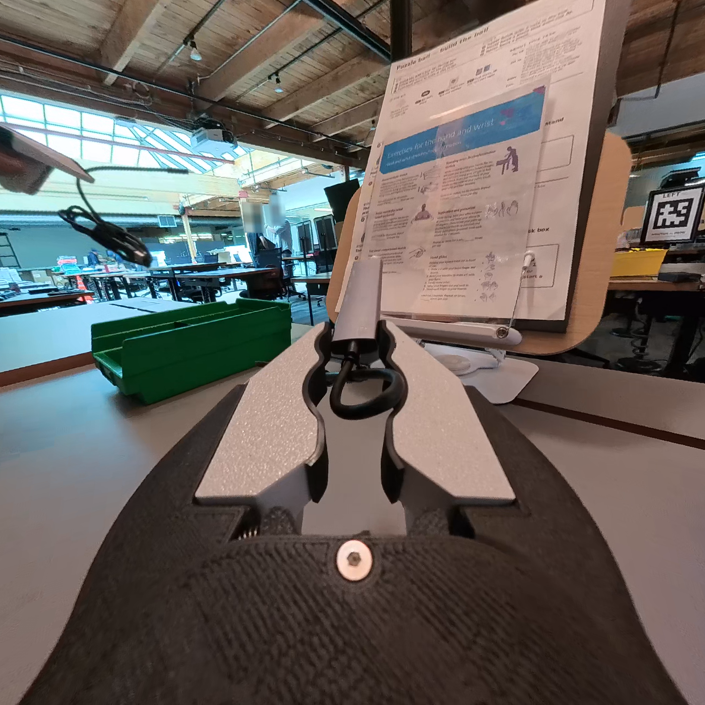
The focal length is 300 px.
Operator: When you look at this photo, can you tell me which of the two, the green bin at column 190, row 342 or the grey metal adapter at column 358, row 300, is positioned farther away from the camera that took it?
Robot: green bin
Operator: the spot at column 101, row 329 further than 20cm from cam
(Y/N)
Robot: Y
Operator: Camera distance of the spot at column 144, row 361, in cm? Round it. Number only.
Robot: 42
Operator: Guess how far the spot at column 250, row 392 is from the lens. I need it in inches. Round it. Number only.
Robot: 4
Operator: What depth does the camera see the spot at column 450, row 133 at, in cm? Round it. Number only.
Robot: 40
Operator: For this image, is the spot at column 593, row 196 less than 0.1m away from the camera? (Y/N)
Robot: N
